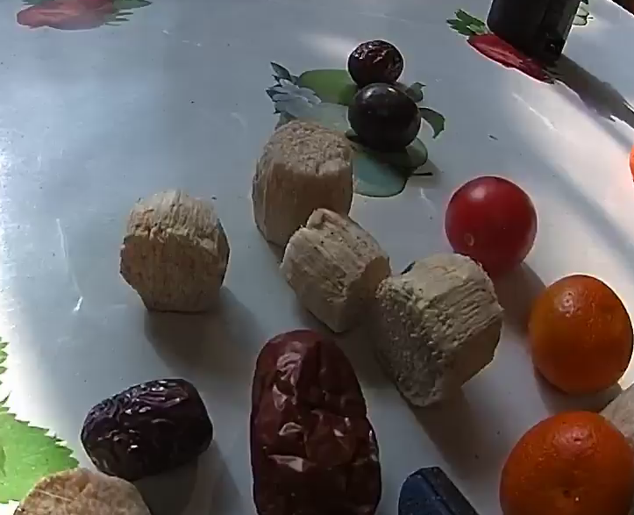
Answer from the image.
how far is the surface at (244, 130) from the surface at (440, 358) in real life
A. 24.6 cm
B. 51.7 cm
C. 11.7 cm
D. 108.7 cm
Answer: C.
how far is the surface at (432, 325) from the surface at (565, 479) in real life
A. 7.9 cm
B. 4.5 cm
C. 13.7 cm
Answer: B.
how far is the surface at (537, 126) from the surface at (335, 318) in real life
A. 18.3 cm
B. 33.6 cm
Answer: A.
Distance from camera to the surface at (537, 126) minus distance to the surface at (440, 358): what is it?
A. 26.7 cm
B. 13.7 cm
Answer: B.
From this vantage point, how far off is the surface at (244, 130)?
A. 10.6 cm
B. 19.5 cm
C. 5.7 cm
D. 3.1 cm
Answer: B.
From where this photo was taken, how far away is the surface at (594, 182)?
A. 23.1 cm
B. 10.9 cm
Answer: A.
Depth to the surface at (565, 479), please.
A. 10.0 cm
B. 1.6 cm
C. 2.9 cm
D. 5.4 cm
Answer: A.
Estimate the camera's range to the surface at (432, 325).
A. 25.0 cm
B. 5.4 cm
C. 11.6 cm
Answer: C.
